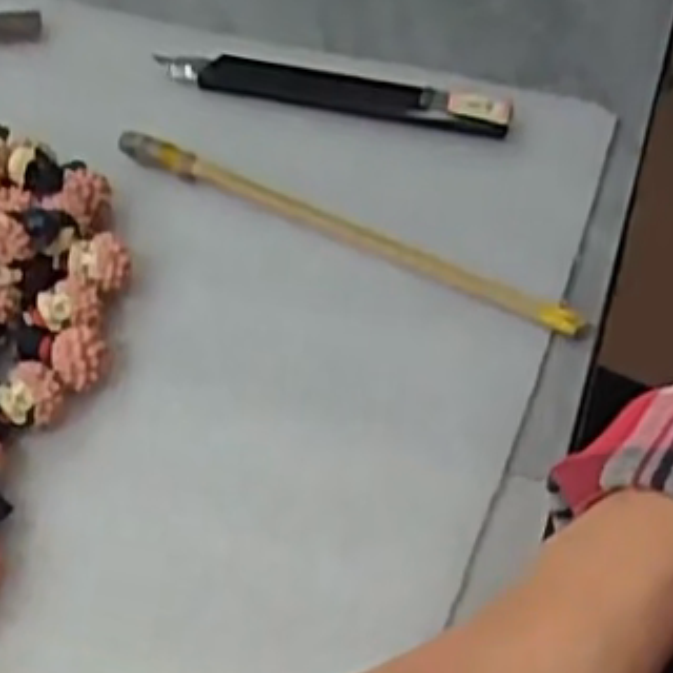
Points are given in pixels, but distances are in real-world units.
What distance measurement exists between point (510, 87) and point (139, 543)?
234mm

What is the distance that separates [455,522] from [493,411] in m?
0.044

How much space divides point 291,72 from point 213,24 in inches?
2.31

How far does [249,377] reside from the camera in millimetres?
434

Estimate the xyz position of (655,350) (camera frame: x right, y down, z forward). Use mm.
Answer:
(340, 15, 1355)

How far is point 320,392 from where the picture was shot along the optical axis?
0.431 meters

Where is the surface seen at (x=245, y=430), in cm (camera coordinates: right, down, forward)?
(-3.0, 3.1, 42.1)

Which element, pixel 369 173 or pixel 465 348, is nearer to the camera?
pixel 465 348

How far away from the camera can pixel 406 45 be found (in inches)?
20.42

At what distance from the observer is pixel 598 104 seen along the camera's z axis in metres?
0.502

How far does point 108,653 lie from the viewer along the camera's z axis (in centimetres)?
37.4

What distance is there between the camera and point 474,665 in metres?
0.295

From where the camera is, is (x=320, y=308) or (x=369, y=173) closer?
(x=320, y=308)

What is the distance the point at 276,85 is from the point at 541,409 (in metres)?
0.175

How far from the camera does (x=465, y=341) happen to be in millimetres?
444

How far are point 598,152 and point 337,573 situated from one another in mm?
209

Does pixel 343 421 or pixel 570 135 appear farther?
pixel 570 135

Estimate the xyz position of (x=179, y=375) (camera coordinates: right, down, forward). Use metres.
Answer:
(-0.054, 0.013, 0.434)

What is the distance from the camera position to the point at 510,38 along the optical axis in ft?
1.746

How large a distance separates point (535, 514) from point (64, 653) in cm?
15.1

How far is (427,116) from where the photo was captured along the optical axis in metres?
0.495
